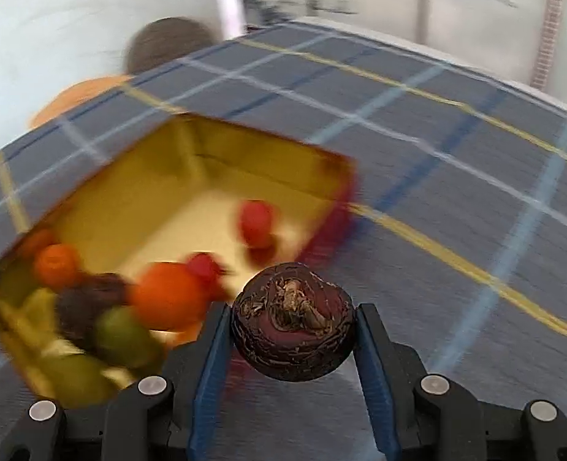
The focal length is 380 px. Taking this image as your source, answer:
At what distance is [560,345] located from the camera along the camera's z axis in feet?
0.613

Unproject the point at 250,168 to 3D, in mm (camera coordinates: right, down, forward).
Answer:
(-29, -53, 320)

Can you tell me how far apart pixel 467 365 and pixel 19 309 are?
31.6 cm

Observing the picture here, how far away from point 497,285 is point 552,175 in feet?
0.538

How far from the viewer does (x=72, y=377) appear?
0.172 m

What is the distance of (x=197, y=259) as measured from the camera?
0.229 m

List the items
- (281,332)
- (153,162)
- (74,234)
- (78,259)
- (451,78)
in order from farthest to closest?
(451,78) → (153,162) → (74,234) → (78,259) → (281,332)

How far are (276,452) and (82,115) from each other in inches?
19.04

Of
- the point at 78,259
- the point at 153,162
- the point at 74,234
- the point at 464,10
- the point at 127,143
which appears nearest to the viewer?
the point at 78,259

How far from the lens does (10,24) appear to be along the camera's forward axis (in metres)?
1.053

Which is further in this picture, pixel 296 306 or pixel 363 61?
pixel 363 61

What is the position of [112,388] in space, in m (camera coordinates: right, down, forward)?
(-0.096, 0.090, 0.184)

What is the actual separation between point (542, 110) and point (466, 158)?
0.627 ft

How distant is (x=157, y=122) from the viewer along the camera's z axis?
0.411m

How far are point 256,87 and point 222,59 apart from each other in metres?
0.135

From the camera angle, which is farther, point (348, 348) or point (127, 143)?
point (127, 143)

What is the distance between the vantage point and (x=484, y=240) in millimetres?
254

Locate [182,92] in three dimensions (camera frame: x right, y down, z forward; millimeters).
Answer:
(-135, -181, 463)

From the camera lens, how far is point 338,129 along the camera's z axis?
0.366 meters

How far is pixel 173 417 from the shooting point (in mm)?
71

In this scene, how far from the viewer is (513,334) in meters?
0.200

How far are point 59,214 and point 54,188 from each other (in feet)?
0.396
